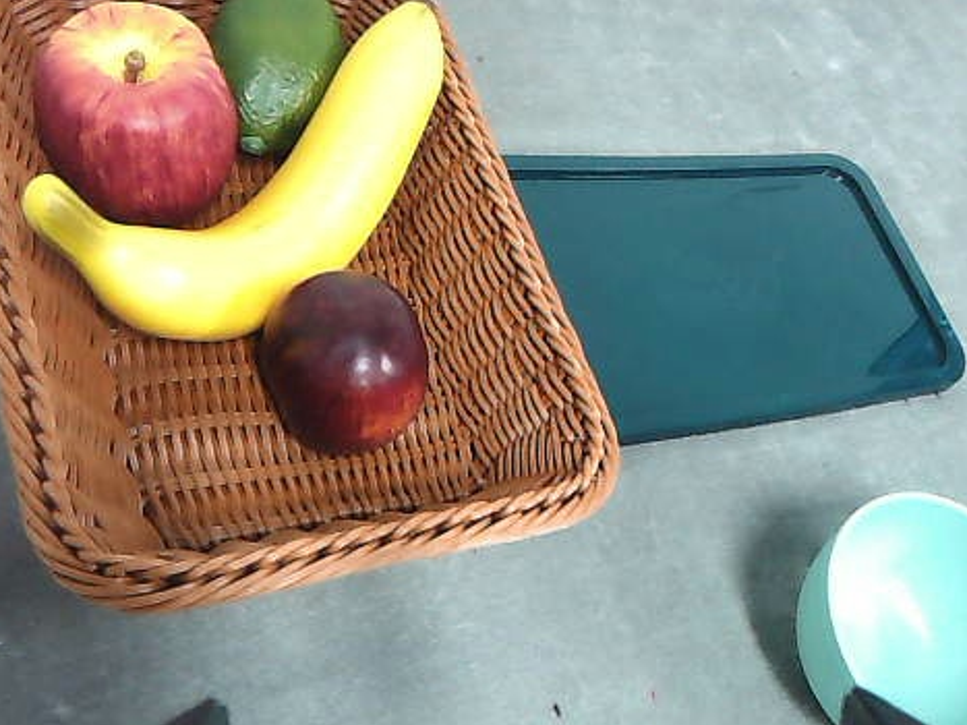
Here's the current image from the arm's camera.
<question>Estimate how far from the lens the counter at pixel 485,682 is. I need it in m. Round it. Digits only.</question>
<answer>0.36</answer>
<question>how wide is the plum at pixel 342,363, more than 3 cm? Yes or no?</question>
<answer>Yes.</answer>
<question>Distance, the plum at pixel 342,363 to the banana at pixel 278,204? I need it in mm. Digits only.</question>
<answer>79</answer>
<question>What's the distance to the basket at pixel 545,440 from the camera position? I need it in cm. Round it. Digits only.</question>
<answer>36</answer>
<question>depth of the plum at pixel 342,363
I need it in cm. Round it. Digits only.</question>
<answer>32</answer>
